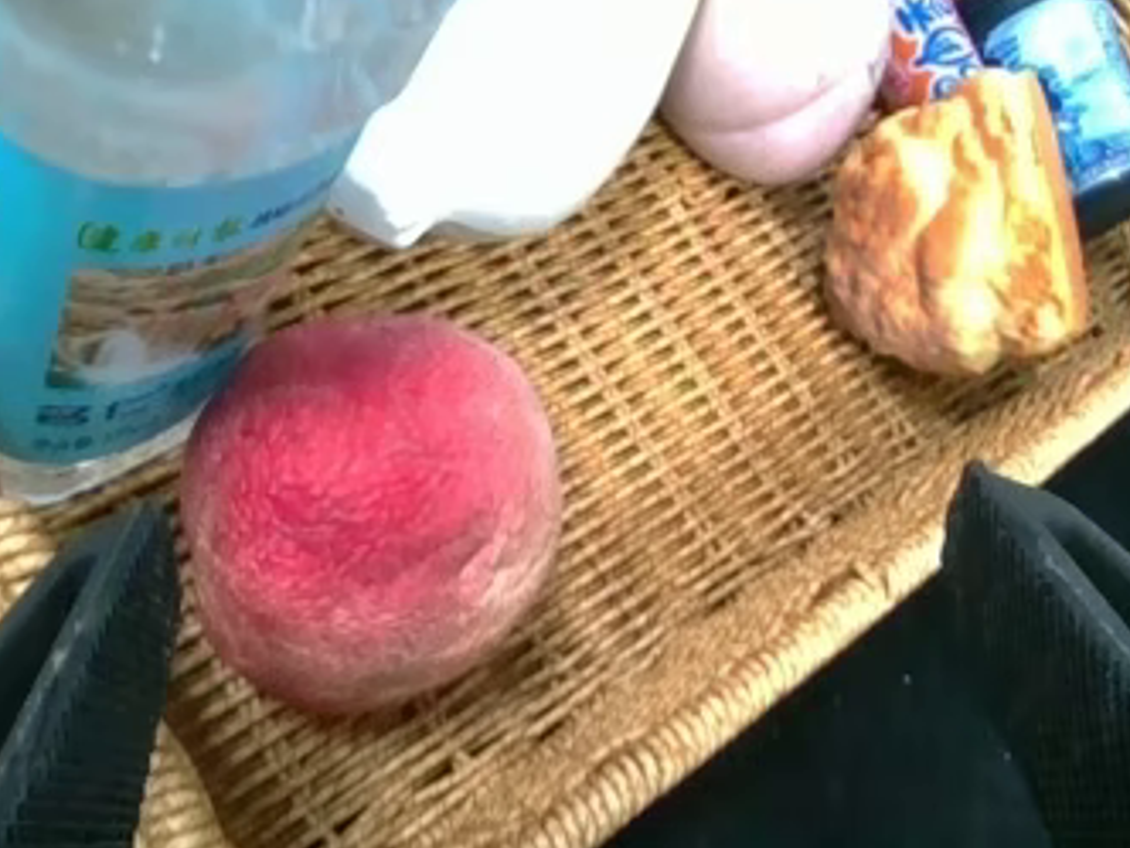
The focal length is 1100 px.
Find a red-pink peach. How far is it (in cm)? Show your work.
Pixel: (376, 505)
Endpoints: (324, 319), (417, 692)
Apparent size = sqrt((417 - 324)^2 + (692 - 319)^2) = 384 px
True size: about 6.6 cm
Depth = focal length * true size / apparent size = 1100 * 6.6 / 384 = 18.9 cm
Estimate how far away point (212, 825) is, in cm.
14.4
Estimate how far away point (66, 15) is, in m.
0.104
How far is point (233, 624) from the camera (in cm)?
18.4
